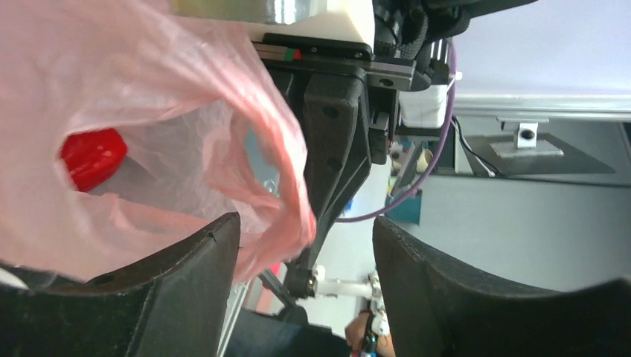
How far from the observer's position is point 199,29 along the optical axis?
10.7 cm

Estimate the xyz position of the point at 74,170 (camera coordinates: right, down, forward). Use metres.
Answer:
(-0.253, -0.012, 0.342)

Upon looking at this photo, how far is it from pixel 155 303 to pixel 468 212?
120.74 inches

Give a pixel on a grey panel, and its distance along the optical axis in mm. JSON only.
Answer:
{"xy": [521, 223], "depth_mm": 2632}

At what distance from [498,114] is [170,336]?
807 mm

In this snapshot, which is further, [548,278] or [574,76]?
[548,278]

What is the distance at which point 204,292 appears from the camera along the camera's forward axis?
0.100 m

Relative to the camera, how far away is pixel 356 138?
0.550 ft

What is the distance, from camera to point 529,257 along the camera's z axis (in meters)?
2.452

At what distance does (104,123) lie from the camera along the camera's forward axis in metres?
0.121

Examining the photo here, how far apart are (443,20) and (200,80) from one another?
141 mm

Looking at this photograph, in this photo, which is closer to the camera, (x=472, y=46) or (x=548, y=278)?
(x=472, y=46)

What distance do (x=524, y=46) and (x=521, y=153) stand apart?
22.3cm

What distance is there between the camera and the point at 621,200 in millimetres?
2620

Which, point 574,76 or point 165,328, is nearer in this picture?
point 165,328

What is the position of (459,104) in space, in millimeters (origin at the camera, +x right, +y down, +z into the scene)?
(342, -176, 729)

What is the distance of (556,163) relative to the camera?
2.101ft

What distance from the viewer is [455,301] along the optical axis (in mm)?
64

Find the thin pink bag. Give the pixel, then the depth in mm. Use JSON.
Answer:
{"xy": [149, 89], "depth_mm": 115}

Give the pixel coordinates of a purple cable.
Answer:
[408, 195]
